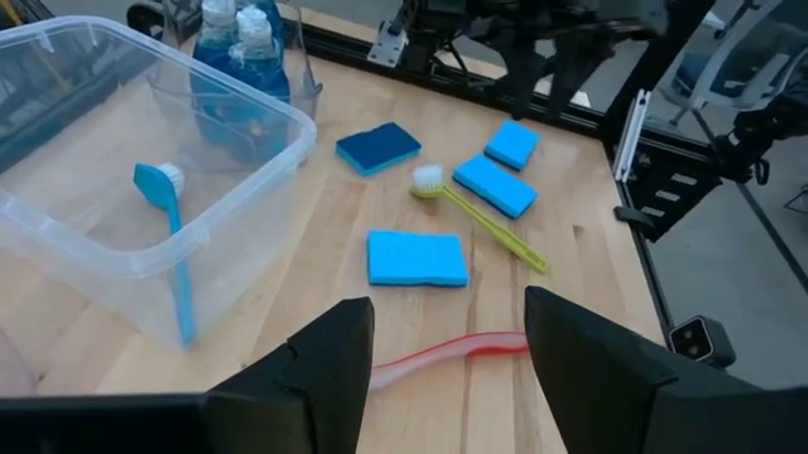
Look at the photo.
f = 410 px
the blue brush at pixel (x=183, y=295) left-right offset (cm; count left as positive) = +16.9
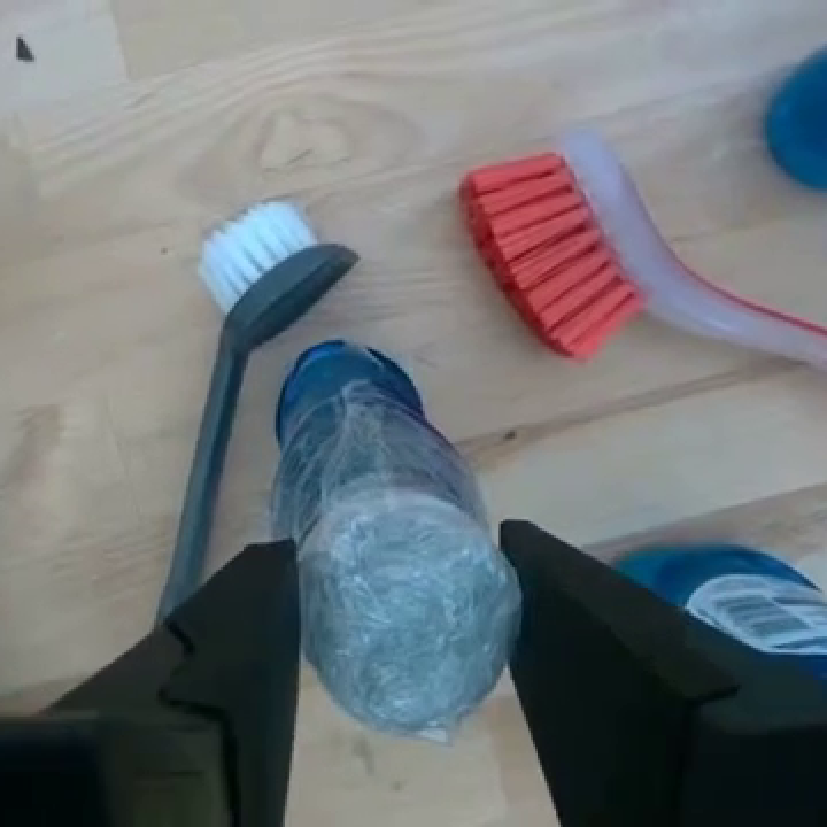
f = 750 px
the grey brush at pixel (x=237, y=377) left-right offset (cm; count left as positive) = +3.9
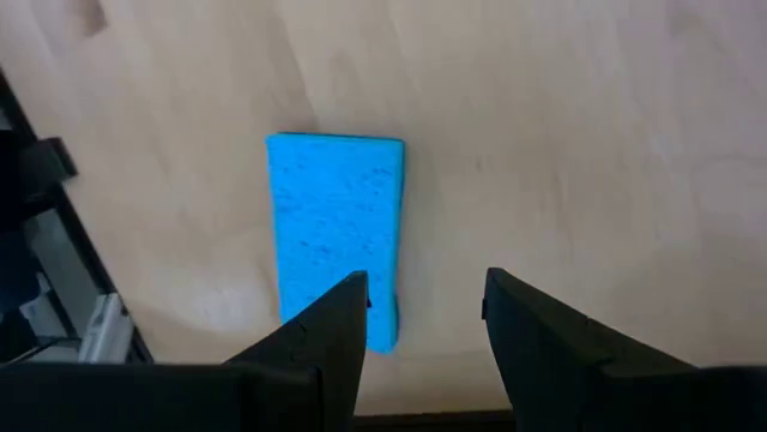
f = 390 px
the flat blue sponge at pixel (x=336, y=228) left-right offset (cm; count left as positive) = +3.3
